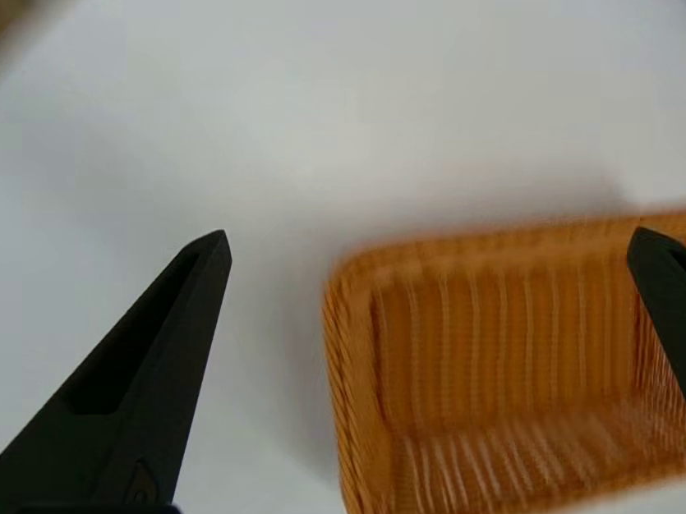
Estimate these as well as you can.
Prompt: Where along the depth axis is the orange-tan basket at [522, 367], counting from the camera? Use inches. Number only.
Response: 16.4

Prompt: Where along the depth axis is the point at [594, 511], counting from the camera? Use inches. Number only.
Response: 17.7

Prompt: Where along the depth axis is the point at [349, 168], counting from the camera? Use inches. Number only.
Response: 15.3

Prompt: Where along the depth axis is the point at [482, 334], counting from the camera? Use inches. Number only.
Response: 16.0

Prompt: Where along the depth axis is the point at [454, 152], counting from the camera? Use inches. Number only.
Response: 15.7

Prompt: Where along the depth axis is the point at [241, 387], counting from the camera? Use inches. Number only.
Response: 15.5

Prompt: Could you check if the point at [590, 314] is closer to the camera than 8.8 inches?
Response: no

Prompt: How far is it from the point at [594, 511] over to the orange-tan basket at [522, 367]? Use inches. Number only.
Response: 6.5

